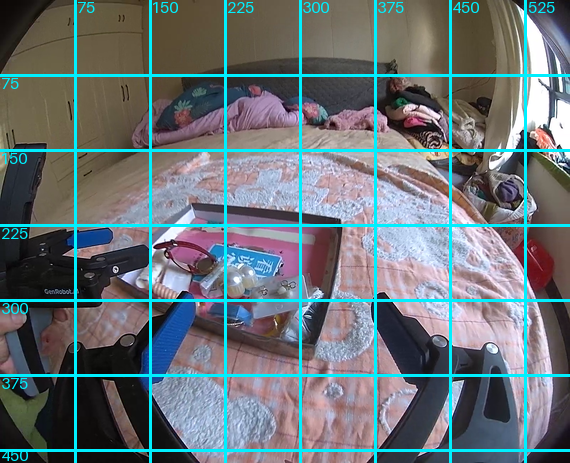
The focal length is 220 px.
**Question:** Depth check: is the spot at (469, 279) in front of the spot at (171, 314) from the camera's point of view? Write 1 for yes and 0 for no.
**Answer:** 0

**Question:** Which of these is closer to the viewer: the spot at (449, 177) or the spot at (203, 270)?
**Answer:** The spot at (203, 270) is in front.

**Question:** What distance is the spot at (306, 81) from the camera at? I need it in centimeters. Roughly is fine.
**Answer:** The spot at (306, 81) sits about 159 cm away.

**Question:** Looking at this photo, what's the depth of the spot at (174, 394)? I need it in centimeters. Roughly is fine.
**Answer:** It's roughly 17 cm from the lens.

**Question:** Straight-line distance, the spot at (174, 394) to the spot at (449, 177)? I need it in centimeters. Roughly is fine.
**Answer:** Looks like 171 cm.

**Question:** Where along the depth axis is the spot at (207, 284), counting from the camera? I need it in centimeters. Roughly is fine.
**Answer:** 26 cm.

